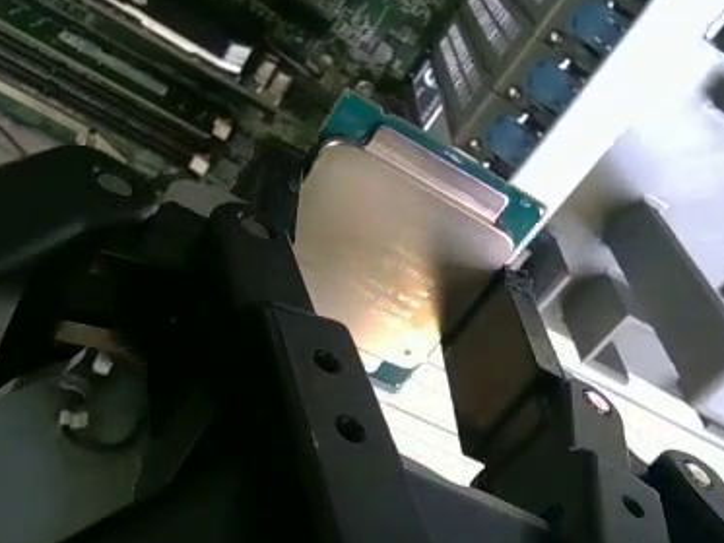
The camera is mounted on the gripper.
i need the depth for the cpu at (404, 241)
The cpu at (404, 241) sits about 14.4 cm away.
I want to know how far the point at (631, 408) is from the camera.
Around 48.2 cm.
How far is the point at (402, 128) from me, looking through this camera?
Close to 13.7 cm.
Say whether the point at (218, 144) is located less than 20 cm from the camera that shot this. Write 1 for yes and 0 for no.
0
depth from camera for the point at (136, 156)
Roughly 36.4 cm from the viewpoint.
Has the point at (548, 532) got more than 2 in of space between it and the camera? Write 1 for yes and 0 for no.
1
